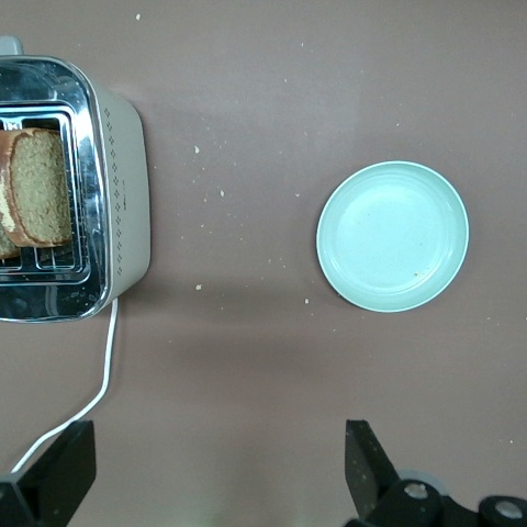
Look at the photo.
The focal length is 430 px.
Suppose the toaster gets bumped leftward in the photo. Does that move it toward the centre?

No.

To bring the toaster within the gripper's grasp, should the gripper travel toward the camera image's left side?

Yes.

